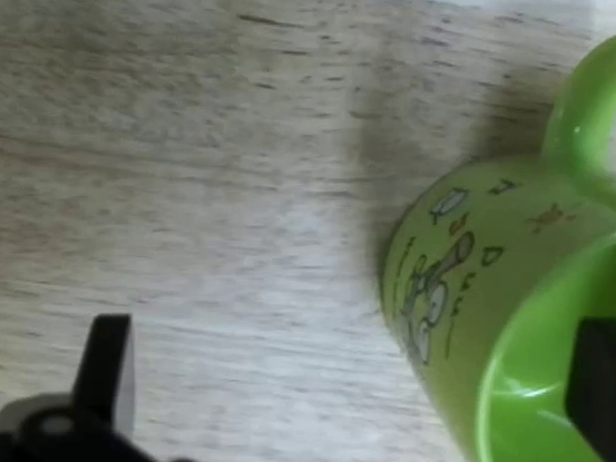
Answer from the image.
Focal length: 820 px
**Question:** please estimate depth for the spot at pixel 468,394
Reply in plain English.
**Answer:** From the viewpoint of this photo, the spot at pixel 468,394 is 0.181m away.

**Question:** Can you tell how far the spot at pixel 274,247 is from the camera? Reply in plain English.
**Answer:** From the lens, the spot at pixel 274,247 is about 0.261m away.

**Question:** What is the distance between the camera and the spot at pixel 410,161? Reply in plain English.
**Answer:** The distance from the camera to the spot at pixel 410,161 is 0.260m.

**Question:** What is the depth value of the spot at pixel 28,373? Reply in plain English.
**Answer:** Relative to the camera, the spot at pixel 28,373 sits at a depth of 0.261m.

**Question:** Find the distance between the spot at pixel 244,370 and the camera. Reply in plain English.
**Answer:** From the viewpoint of this photo, the spot at pixel 244,370 is 0.269m away.

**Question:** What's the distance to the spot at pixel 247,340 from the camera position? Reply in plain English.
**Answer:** The camera's distance to the spot at pixel 247,340 comes out to 0.267m.

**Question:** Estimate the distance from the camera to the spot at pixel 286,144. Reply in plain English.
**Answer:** The camera depth at the spot at pixel 286,144 is 0.254m.

